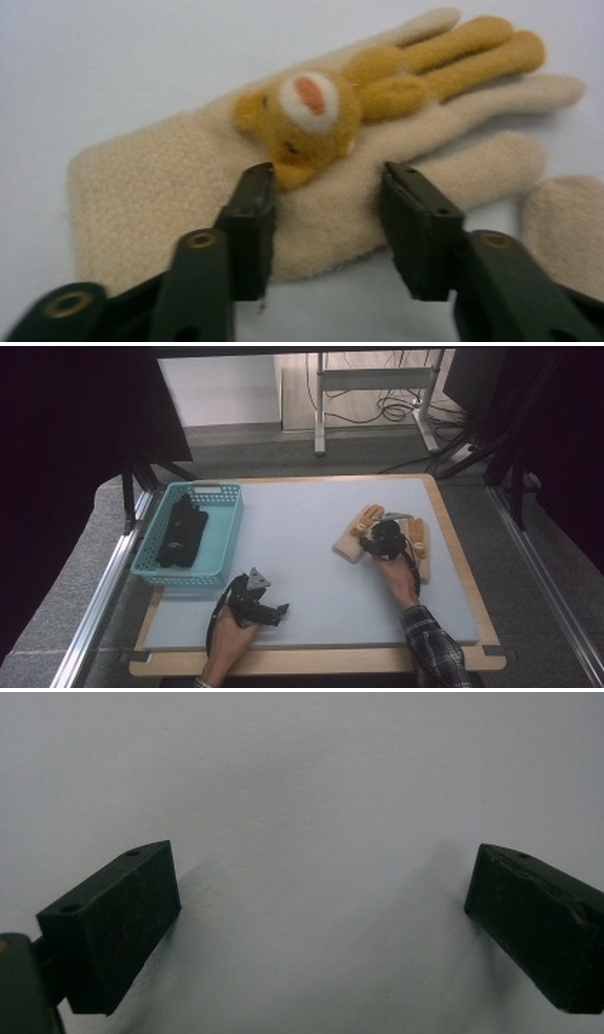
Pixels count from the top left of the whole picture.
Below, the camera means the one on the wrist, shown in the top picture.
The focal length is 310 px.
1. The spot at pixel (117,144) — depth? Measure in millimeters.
114
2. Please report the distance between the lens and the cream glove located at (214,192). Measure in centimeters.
9.9
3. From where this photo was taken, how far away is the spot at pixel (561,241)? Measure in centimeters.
10.5
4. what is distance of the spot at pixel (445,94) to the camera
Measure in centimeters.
11.8
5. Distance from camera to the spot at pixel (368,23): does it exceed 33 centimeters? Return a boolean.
false
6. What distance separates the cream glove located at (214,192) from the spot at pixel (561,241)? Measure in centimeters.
11.8
